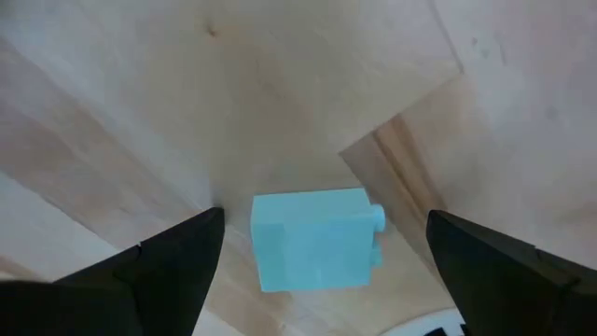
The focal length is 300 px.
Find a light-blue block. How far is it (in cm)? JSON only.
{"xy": [315, 227], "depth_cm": 9.5}
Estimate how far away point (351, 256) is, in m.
0.101
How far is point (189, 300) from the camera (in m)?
0.081
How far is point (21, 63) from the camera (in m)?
0.080
